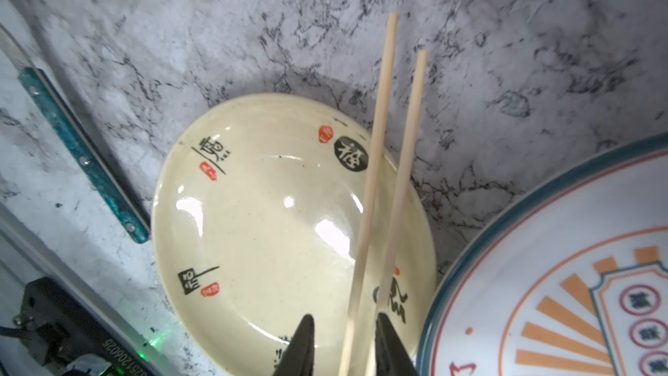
1. how do i move the hand so it points straight at the chopsticks near (382, 128), left/right and up/down
Use centimetres. Leave out the unit. Count right and down as positive.
+1.6, -6.2
2. Robot, how far are your fingertips from the big striped plate near (574, 243) (centimetres)? Leave out the unit.
9.5
3. Checking: how far is the chopsticks near (382, 128) from my camera right now (centimetres)? Leave out the unit.
10.9
